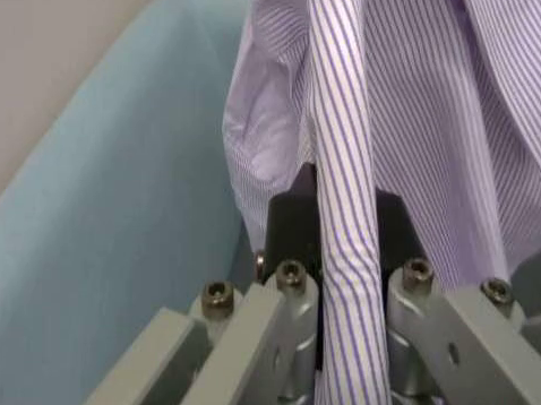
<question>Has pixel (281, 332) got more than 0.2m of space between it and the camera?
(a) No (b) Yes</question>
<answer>a</answer>
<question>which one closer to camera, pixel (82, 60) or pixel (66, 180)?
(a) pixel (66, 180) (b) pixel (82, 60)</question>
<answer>a</answer>
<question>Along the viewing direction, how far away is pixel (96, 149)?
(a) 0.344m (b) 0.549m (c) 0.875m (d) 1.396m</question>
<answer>b</answer>
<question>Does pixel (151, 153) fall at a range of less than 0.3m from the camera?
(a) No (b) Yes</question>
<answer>a</answer>
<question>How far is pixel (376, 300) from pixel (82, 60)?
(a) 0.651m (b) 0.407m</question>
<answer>a</answer>
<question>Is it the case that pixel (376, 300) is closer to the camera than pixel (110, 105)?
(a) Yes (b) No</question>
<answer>a</answer>
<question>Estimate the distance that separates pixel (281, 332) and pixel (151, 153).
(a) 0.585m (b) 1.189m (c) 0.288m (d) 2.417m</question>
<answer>a</answer>
